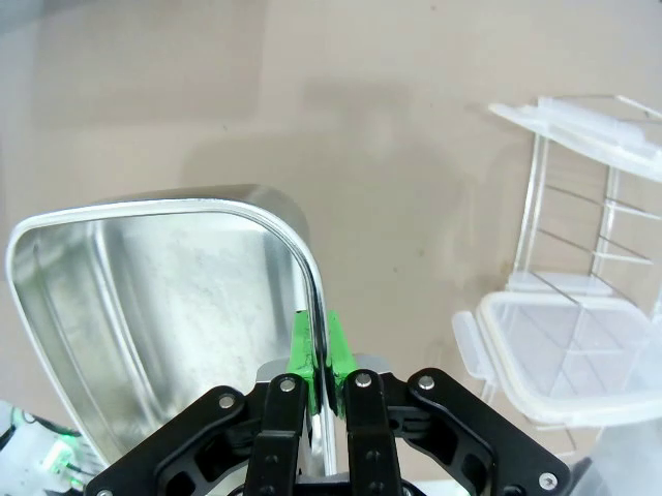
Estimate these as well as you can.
What's the range from the camera to pixel 403,30?
(A) 82.4 cm
(B) 146.5 cm
(C) 26.1 cm
(D) 46.4 cm
(C)
Distance of pixel 403,30 relative to pixel 324,273?
(A) 21.6 cm
(B) 10.8 cm
(A)
Roughly how far is pixel 303,27 from pixel 191,429 in the actual scene?
(A) 62.1 cm
(B) 133.2 cm
(C) 28.9 cm
(C)
Pixel 342,85 — depth?
(A) 50.3 cm
(B) 8.5 cm
(C) 15.3 cm
(D) 27.8 cm
(D)
Who's farther from the camera here, pixel 324,273 or pixel 191,429?
(A) pixel 191,429
(B) pixel 324,273
(B)
Find the depth of pixel 349,116.
(A) 28.5 cm
(B) 18.2 cm
(A)
